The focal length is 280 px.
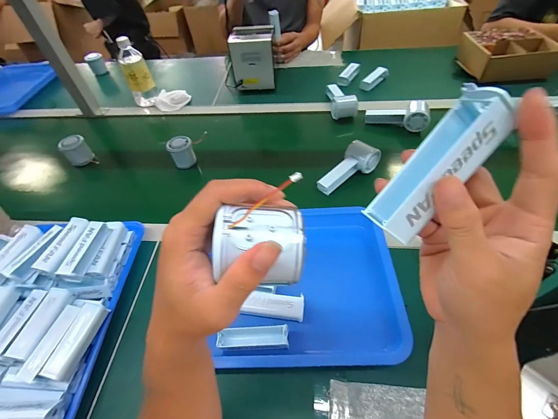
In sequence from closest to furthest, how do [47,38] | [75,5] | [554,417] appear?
1. [554,417]
2. [47,38]
3. [75,5]

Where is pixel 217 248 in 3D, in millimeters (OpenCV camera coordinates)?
(-38, 24, 175)

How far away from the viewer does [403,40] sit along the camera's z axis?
102.4cm

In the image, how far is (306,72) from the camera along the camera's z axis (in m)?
0.992

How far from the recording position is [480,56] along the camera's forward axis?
820 millimetres

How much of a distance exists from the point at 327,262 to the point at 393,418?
8.98 inches

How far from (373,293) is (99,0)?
1.784m

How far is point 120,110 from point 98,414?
824mm

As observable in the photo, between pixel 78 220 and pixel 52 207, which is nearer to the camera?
pixel 78 220

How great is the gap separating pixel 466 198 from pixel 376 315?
314mm

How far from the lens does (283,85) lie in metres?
0.958

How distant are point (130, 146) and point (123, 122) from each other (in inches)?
3.37

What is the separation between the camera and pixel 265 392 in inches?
15.21

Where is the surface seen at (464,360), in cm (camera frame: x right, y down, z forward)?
(13.4, 10.9, 20.5)

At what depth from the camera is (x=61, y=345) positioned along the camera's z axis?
0.397m

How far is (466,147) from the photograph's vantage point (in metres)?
0.168

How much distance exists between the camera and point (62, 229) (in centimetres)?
48.8

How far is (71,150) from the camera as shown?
69.9cm

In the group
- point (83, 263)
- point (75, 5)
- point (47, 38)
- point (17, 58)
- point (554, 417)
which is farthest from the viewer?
point (17, 58)

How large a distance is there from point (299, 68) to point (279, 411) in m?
0.985

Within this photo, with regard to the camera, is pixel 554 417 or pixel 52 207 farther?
pixel 52 207

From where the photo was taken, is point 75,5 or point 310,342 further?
point 75,5

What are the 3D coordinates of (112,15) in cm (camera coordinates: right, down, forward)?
(-79.7, -92.8, 136.4)
